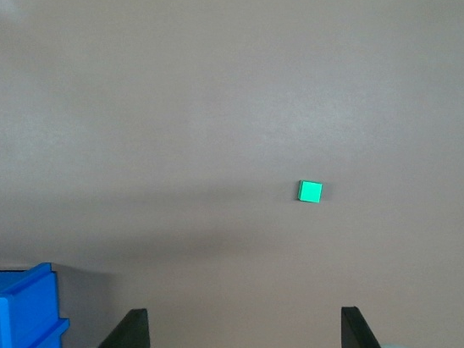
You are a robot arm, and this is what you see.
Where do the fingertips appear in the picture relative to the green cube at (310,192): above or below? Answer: In the picture, the fingertips are below the green cube at (310,192).
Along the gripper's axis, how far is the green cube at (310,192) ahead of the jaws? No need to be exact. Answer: Along the tool axis, the green cube at (310,192) sits beyond the tool tip by 438 mm.
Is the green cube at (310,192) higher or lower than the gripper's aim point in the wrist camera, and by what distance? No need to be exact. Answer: The vertical component of the green cube at (310,192)'s offset from the gripper axis, in the wrist image, is 11 mm up.
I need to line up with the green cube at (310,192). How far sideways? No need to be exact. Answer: The horizontal offset in the image from the tool tip to the green cube at (310,192) is 93 mm to the right.
